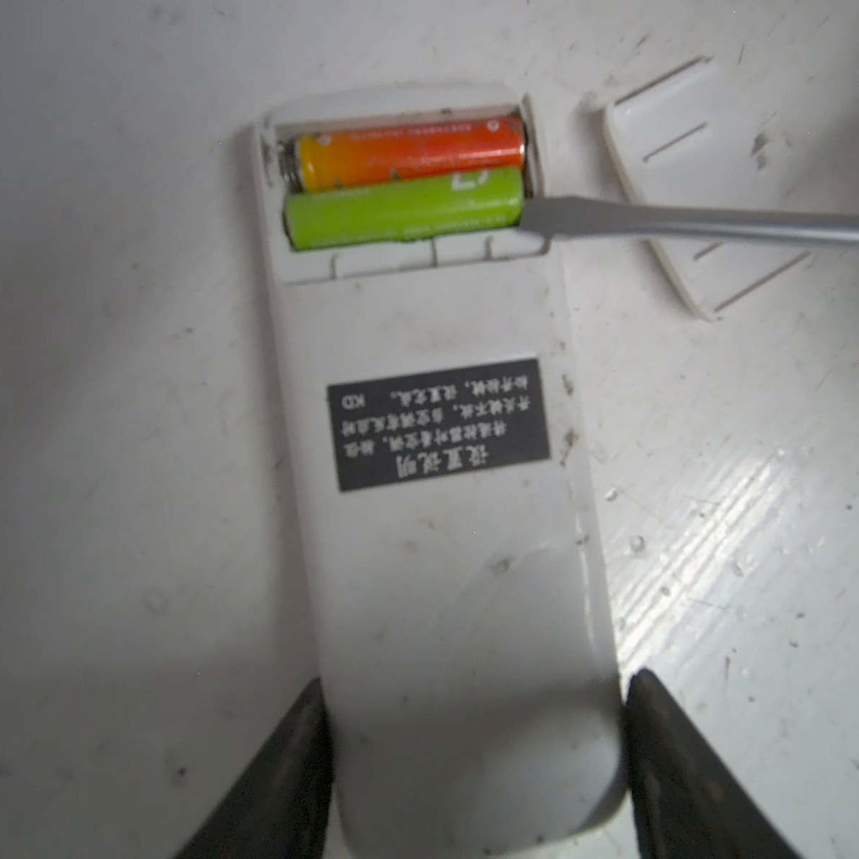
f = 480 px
The length of the green battery is what in mm? Roughly is fine.
Best guess, 42 mm.
For this image, determine the depth of the green battery. In mm, please. Roughly is fine.
About 86 mm from the camera.
